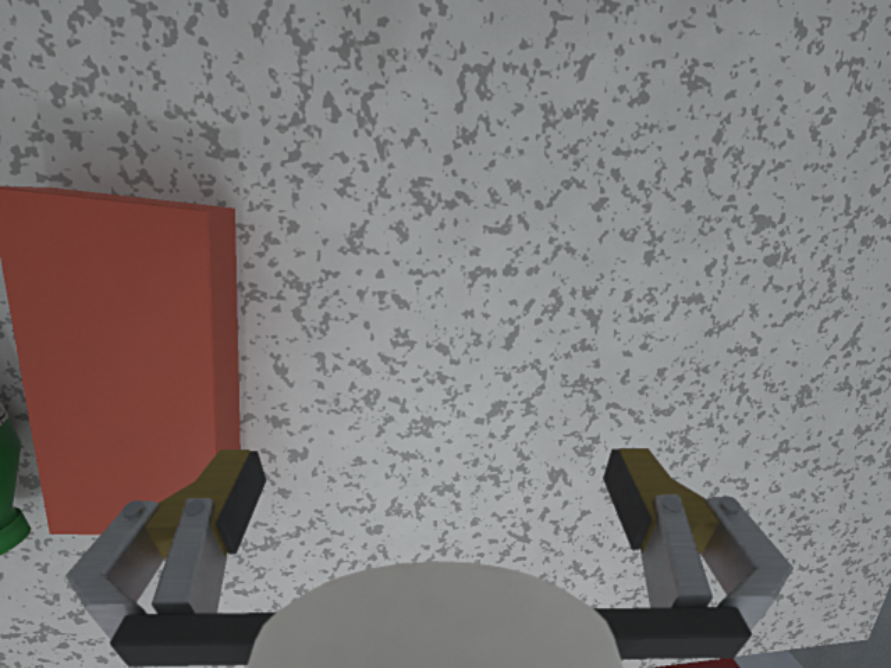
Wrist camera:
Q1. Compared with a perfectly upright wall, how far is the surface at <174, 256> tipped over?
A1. about 90°

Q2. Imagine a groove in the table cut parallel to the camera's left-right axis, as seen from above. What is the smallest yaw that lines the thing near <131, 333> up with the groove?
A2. about 83°

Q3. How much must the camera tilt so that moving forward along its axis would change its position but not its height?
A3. about 71°

